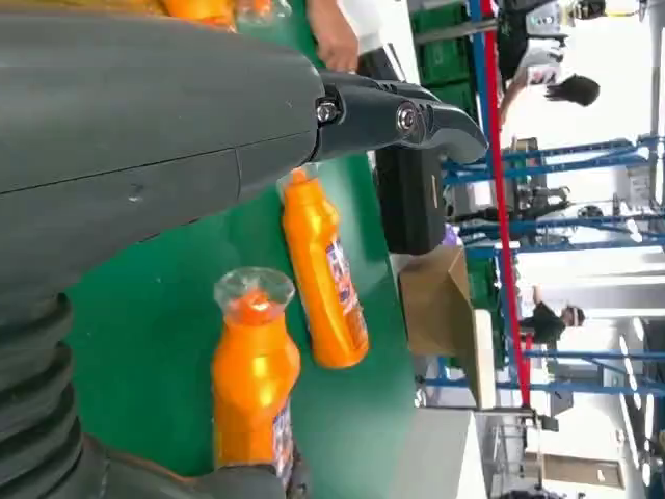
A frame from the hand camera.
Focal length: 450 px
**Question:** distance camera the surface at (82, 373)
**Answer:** approximately 0.354 meters

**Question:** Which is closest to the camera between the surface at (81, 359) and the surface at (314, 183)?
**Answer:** the surface at (81, 359)

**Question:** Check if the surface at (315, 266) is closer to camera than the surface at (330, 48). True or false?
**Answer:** true

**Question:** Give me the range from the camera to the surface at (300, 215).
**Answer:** approximately 0.580 meters

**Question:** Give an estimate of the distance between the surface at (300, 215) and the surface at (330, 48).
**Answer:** approximately 0.322 meters

